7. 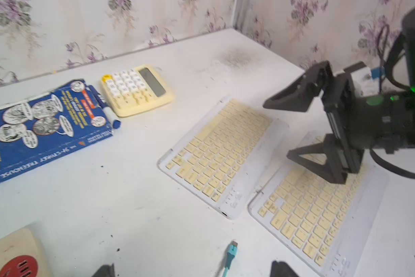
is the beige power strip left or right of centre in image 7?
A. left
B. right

A. left

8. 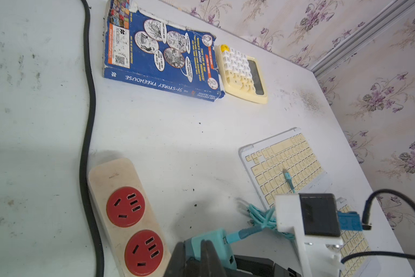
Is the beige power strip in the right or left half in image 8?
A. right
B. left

B. left

